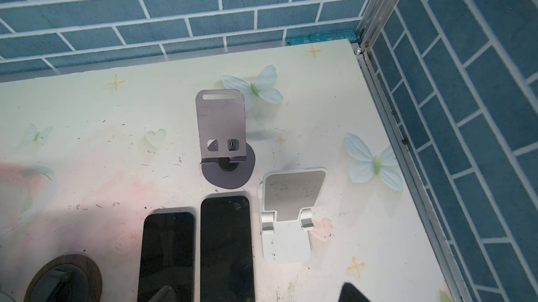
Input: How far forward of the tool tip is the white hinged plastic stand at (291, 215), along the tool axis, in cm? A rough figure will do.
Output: 15
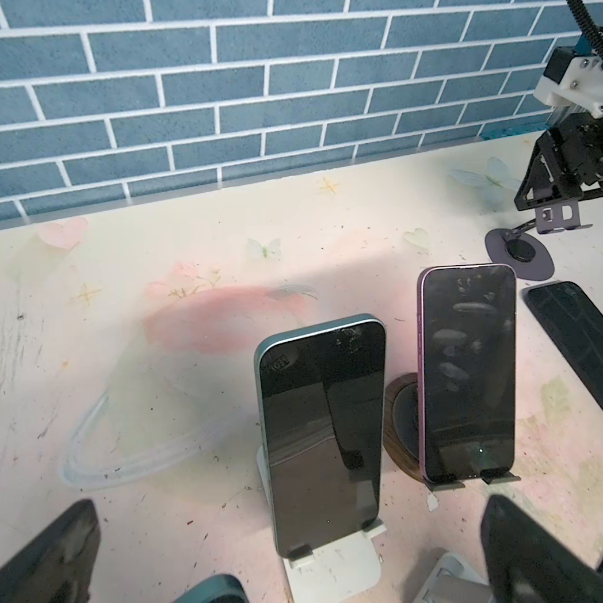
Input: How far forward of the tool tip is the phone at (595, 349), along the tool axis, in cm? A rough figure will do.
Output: 26
